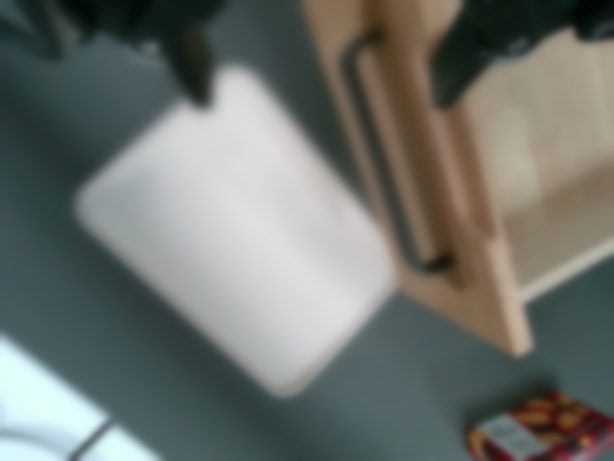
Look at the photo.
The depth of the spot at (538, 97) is 0.316 m.
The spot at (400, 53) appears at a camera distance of 0.182 m.
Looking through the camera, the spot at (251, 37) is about 0.468 m away.
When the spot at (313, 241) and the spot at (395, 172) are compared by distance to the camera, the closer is the spot at (395, 172).
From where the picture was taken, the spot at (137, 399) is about 0.472 m away.
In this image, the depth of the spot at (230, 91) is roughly 0.467 m.
